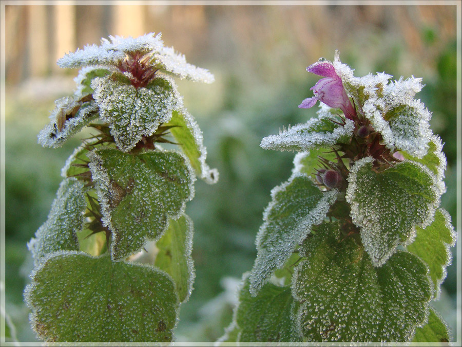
The distance from the camera to the dead nettle plant seen at 119,198 is 3.1 inches.
